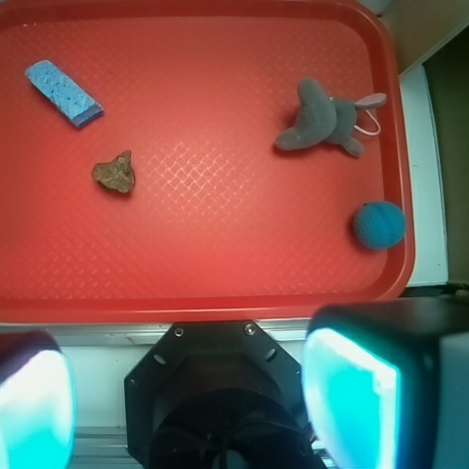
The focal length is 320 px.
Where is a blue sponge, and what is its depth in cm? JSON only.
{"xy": [57, 87], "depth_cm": 26.8}
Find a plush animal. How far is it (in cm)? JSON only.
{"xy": [326, 119], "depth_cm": 25.1}
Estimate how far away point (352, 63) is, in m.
0.296
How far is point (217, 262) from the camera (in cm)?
28.4
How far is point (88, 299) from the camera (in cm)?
28.1
